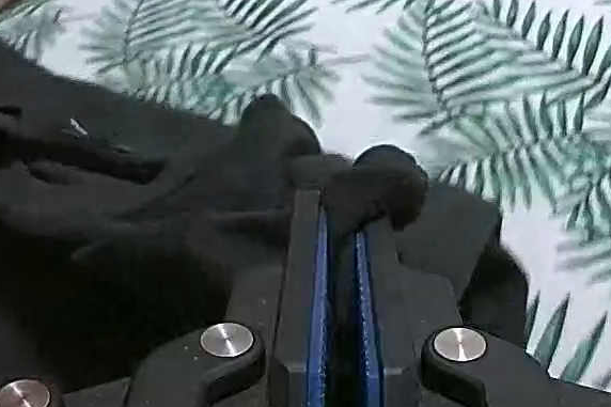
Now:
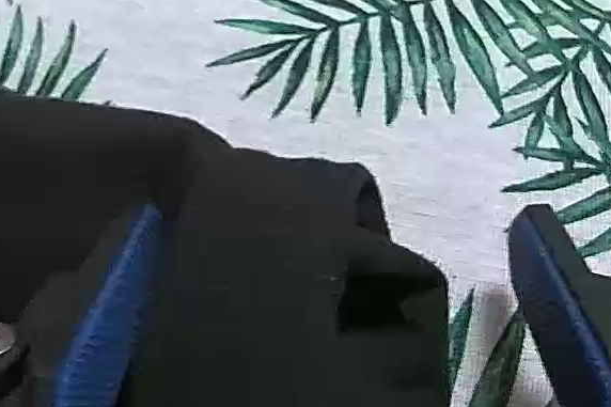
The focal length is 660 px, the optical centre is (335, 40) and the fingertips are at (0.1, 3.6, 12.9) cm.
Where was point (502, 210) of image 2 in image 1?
[553, 258]
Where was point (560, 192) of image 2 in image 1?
[585, 250]
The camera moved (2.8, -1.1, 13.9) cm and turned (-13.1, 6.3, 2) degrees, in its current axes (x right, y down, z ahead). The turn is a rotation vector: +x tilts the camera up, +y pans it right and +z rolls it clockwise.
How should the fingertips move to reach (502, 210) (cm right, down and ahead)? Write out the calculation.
In image 1: (553, 258)
Lens distortion: too large to triangulate
Depth by eye ~ 14.1 cm
Right of the camera ~ 3.8 cm
Down from the camera ~ 3.8 cm
Offset = (right, down, depth) - fingertips = (3.8, 3.8, 14.1) - (0.1, 3.6, 12.9) = (3.7, 0.2, 1.2) cm
Is that point where the fingertips would close? maybe
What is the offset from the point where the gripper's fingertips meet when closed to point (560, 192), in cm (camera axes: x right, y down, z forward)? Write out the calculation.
In image 1: (585, 250)
Lens distortion: too large to triangulate
Depth by eye ~ 14.2 cm
Right of the camera ~ 5.2 cm
Down from the camera ~ 3.5 cm
Offset = (right, down, depth) - fingertips = (5.2, 3.5, 14.2) - (0.1, 3.6, 12.9) = (5.1, -0.1, 1.3) cm
Is that point where the fingertips would close? no
